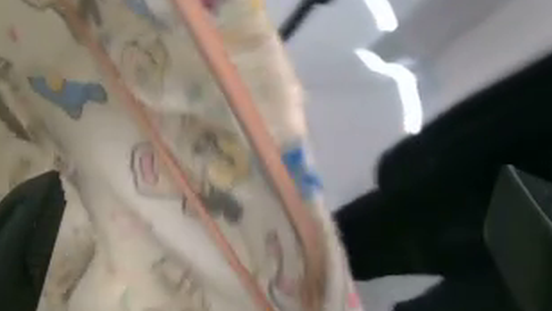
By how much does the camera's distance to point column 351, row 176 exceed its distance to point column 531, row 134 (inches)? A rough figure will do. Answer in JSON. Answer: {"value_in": 31}
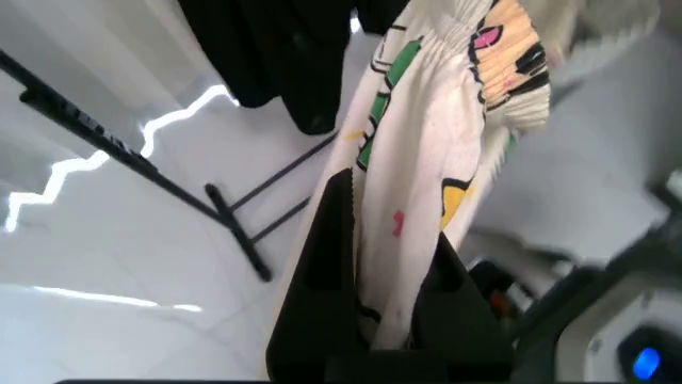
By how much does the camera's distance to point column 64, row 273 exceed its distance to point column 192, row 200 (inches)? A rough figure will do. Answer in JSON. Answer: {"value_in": 11}
